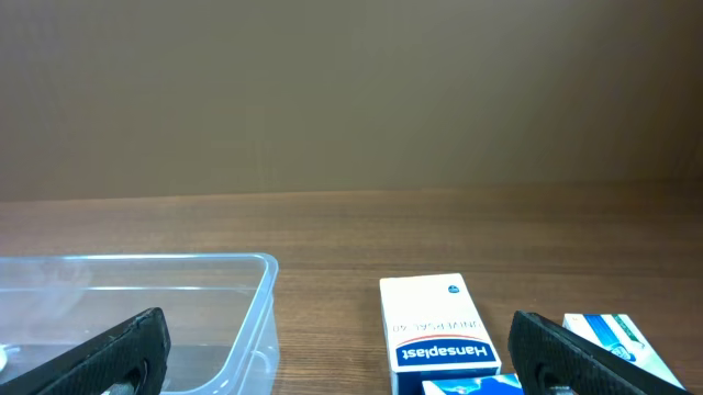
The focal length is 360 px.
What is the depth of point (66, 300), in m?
0.321
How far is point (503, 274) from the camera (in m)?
0.402
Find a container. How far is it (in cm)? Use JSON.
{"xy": [69, 295], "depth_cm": 31.8}
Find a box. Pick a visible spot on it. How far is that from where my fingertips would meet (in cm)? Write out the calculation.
Where the fingertips would meet: at (347, 326), depth ≈ 9.5 cm
Box: at (437, 340), depth ≈ 27.9 cm
Forward = object depth - fingertip depth = 27.9 - 9.5 = 18.4 cm
Right of the fingertips ≈ 7.1 cm
Down from the fingertips ≈ 7.9 cm
Distance = √(forward² + right² + down²) = √(18.4² + 7.1² + 7.9²) = 21.2 cm
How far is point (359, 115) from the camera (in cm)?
57.9
